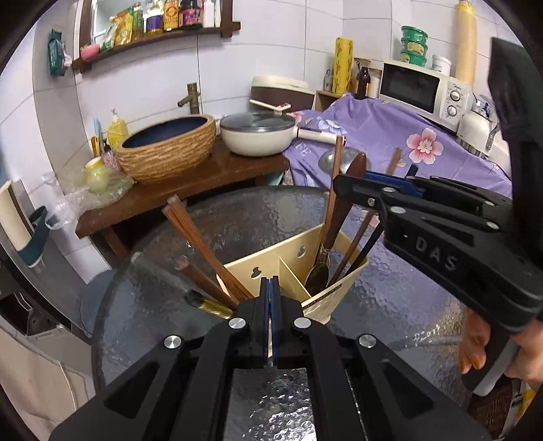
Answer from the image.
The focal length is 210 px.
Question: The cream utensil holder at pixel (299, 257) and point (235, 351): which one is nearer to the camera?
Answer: point (235, 351)

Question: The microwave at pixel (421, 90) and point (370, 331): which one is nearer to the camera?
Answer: point (370, 331)

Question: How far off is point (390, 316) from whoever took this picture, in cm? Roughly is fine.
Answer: 30

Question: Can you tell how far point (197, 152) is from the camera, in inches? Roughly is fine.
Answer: 24

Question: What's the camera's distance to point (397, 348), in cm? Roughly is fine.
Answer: 26

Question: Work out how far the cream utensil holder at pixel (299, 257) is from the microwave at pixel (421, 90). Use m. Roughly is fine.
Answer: 0.99

